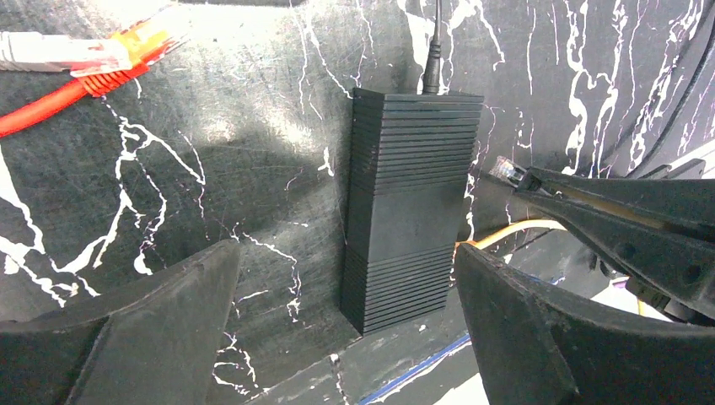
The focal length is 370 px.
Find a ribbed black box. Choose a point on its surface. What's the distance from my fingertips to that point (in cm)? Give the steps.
Where the fingertips would meet: pixel (345, 249), depth ≈ 14.9 cm
Ribbed black box: pixel (413, 128), depth ≈ 18.2 cm
Ahead = object depth - fingertip depth = 18.2 - 14.9 = 3.3 cm
Right of the fingertips ≈ 3.4 cm
Down from the fingertips ≈ -5.6 cm
Distance = √(ahead² + right² + down²) = √(3.3² + 3.4² + (-5.6)²) = 7.3 cm
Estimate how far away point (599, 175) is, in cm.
33.6
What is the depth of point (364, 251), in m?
0.20
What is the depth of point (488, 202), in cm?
27.2
